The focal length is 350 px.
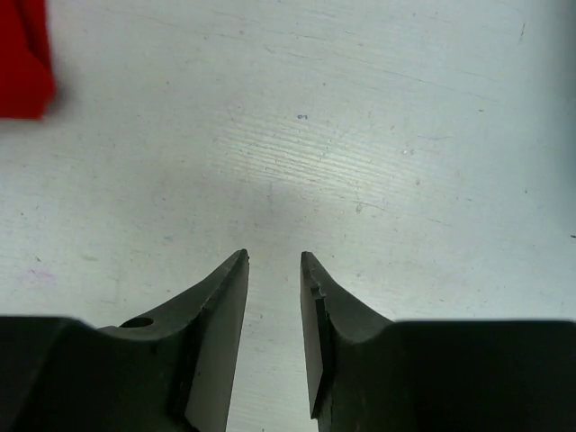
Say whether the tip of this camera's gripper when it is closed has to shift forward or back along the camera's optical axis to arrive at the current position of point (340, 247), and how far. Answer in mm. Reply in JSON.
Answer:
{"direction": "forward", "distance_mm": 110}

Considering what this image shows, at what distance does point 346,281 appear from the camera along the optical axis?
262 mm

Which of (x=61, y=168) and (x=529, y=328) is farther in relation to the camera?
(x=61, y=168)

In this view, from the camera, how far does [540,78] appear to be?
252 millimetres

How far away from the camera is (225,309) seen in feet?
0.337

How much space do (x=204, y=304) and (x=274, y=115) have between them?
0.186m

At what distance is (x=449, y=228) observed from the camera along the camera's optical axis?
0.854ft

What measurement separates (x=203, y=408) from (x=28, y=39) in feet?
0.913

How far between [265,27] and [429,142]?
14.2cm

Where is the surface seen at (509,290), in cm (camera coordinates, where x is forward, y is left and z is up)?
(26.6, -16.9, -5.2)

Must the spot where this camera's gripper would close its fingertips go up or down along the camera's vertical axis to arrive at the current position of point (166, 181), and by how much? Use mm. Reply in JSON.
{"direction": "up", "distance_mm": 45}

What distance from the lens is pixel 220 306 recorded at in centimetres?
9.6

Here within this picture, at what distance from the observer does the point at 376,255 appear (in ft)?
0.855

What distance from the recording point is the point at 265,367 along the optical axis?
0.266m

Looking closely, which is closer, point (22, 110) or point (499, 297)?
point (22, 110)

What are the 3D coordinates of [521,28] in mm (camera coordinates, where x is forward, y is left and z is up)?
(249, -166, 138)

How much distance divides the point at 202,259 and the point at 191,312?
177mm

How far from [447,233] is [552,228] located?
8.0 cm

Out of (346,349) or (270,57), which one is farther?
(270,57)

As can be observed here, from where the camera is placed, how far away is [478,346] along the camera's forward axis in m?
0.033

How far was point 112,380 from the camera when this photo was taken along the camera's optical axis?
44mm

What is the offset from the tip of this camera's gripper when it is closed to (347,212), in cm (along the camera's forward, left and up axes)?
(10.8, -5.0, 2.3)

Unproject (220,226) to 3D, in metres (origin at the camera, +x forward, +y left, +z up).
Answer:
(0.255, 0.049, -0.004)

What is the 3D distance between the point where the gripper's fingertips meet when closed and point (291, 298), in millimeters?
120

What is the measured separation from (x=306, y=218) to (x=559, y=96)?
0.670 ft
